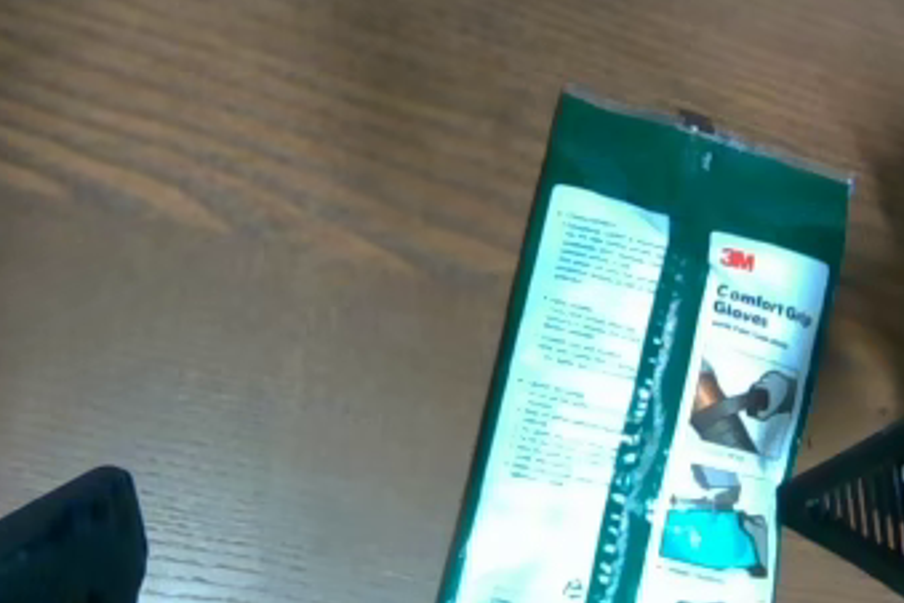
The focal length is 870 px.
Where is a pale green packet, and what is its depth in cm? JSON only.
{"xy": [612, 561], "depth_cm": 34.0}
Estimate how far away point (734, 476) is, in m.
0.354
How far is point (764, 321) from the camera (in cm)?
36.9
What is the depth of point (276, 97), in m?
0.349
